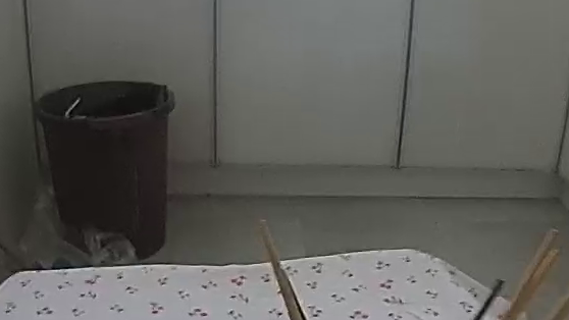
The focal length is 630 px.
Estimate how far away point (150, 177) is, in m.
1.130
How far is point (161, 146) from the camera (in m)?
1.134
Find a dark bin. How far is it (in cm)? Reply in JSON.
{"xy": [100, 129], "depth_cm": 103.5}
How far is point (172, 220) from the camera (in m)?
1.334
